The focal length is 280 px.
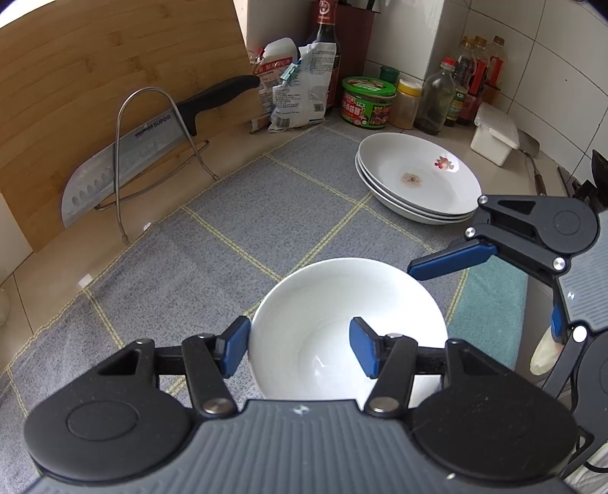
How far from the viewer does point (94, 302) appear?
22.8cm

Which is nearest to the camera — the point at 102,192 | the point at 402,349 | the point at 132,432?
the point at 132,432

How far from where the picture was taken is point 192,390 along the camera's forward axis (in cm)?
6.4

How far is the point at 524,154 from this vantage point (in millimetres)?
591

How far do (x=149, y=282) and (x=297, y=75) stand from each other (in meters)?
0.375

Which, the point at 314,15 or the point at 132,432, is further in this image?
the point at 314,15

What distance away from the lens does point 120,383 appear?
2.30 inches

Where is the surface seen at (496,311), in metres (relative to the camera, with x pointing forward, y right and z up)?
(0.269, 0.229, -0.066)

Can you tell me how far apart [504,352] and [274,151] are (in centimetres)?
40.6

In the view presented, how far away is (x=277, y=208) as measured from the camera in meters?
0.331

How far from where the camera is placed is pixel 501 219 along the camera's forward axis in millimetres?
140

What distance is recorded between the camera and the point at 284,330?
0.506ft

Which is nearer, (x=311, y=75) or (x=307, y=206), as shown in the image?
(x=307, y=206)

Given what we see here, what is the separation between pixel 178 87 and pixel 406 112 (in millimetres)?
426

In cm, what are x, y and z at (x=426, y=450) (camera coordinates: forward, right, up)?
(4.2, 2.5, -3.9)

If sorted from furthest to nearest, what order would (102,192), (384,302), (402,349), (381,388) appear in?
(102,192) → (384,302) → (402,349) → (381,388)

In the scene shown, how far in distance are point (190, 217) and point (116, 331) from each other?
154mm

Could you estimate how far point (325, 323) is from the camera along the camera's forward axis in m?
0.168

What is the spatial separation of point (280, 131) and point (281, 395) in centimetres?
42.6

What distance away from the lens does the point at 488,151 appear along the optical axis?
19.00 inches

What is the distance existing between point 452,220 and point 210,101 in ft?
1.059

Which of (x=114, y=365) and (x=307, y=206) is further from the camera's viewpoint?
(x=307, y=206)

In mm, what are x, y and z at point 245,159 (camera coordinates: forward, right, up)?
(388, -80, 138)
